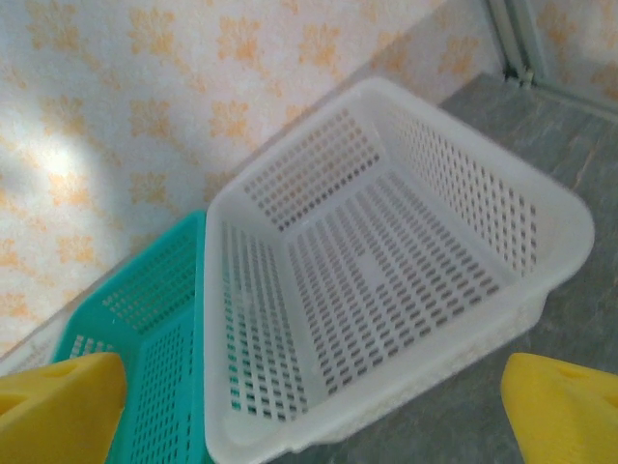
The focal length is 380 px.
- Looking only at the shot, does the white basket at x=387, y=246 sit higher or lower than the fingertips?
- higher
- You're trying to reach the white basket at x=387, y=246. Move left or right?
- right
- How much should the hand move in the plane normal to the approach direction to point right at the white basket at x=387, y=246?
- right: 3.1 in, then down: 4.6 in
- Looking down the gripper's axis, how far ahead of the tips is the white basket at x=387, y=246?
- 11.0 in
